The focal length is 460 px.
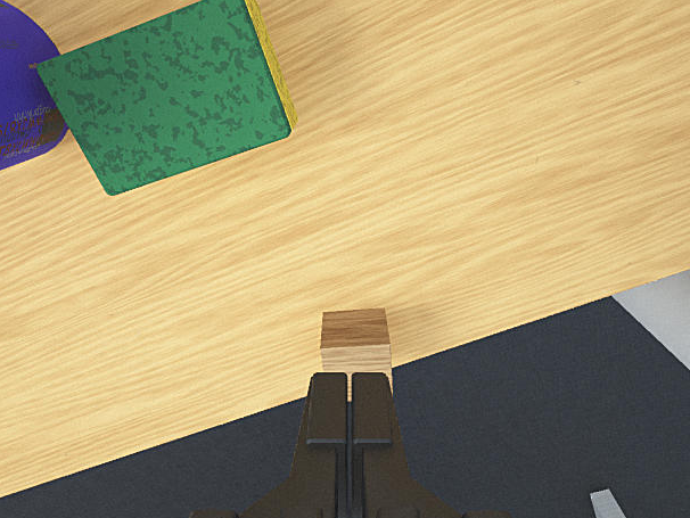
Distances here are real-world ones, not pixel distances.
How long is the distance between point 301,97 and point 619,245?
195 mm

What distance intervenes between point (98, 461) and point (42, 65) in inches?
10.92

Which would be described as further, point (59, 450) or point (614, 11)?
point (59, 450)

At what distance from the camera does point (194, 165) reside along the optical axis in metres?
0.199

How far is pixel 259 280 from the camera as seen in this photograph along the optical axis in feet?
0.880

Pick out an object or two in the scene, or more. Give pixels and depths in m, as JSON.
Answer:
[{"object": "sponge", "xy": [173, 92], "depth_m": 0.186}, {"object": "cube", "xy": [355, 343], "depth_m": 0.246}]

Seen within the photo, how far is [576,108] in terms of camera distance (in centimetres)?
22.7

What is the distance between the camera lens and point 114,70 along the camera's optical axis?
7.18 inches

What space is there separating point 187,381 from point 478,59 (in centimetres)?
25.7

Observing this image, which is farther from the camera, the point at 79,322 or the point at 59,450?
the point at 59,450

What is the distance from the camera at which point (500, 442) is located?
1.408 metres

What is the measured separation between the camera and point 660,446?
1.418m

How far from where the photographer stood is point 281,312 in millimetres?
278

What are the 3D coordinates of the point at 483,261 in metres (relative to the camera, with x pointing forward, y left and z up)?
(0.263, -0.080, -0.001)

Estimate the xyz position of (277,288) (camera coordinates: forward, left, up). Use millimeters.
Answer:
(271, 40, -18)

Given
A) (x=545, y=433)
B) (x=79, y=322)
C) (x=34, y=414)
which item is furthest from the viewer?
(x=545, y=433)

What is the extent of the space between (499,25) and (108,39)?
0.552 feet

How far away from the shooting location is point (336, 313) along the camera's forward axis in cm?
27.4
